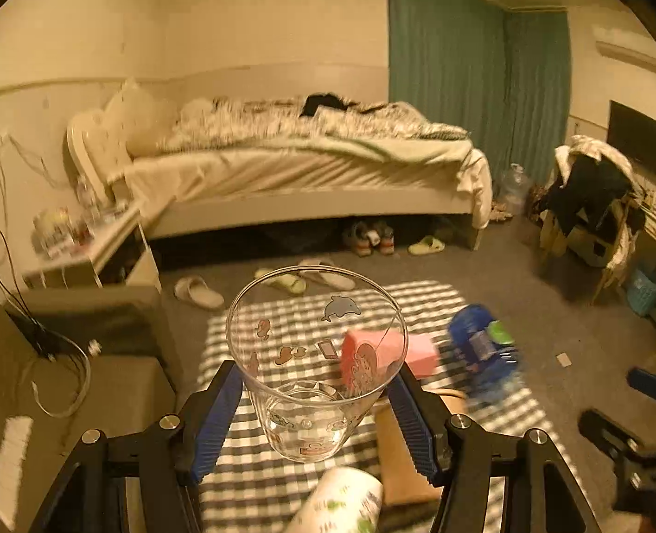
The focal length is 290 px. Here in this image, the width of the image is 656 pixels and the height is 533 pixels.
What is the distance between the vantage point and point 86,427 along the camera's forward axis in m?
0.364

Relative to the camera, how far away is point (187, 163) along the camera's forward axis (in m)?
1.102

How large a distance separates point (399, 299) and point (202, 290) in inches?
40.26

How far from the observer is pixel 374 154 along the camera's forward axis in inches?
47.86

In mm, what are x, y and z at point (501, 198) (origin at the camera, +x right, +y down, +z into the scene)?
(1654, -686, 2307)

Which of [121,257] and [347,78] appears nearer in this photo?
[121,257]

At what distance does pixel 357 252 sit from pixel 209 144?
0.930 metres

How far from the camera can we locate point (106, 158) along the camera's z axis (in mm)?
1008

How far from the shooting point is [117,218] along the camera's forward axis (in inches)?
33.41

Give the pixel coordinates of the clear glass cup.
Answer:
(313,361)

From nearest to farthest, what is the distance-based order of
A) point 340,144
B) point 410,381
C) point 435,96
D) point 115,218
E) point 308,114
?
point 410,381
point 115,218
point 340,144
point 308,114
point 435,96

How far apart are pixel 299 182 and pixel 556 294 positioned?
61.38 inches

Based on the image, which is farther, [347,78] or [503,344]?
[347,78]

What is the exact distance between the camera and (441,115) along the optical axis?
2613 millimetres

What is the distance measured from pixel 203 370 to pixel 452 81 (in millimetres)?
3364

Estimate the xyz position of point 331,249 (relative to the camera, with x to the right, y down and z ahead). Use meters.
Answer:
(0.020, -0.093, 1.565)

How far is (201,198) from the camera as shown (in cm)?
116.6

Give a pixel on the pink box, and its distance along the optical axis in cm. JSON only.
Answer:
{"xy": [417, 354], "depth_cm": 28.1}

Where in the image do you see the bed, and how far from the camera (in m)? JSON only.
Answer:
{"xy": [306, 171], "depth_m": 1.212}

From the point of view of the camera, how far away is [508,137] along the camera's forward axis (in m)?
2.761
